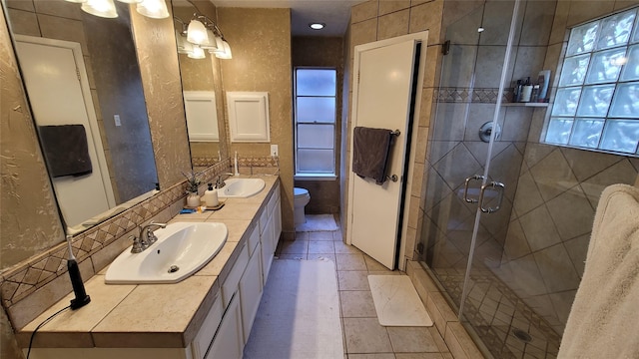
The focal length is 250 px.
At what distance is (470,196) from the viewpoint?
2.05 meters

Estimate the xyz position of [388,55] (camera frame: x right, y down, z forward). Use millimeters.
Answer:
(598, -1072, 2145)

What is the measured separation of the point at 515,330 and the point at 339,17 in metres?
3.06

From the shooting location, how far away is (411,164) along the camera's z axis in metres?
2.23

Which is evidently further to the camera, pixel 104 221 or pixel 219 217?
pixel 219 217

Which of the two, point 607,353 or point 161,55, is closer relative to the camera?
point 607,353

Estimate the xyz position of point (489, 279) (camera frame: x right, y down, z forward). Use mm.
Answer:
(1417, 835, 2070)

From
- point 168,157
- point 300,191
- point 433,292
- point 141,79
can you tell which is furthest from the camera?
point 300,191

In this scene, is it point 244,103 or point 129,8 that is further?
point 244,103

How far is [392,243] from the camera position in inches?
96.0

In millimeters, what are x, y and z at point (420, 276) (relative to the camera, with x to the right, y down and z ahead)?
(896, 861, 2199)

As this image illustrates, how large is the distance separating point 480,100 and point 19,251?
2.70 m

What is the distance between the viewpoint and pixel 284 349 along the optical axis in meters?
1.66

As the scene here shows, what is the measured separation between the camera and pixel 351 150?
263 centimetres

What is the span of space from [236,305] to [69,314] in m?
0.67

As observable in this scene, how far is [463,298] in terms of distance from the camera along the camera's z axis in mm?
1781

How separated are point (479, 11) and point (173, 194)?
261 cm

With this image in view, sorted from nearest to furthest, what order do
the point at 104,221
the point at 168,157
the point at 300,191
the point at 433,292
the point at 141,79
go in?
the point at 104,221 < the point at 141,79 < the point at 168,157 < the point at 433,292 < the point at 300,191

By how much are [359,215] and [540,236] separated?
150 centimetres

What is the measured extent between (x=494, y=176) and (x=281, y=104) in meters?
2.05

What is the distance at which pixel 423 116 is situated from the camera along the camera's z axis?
208cm

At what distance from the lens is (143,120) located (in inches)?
55.2

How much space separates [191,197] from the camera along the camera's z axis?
1.77 meters
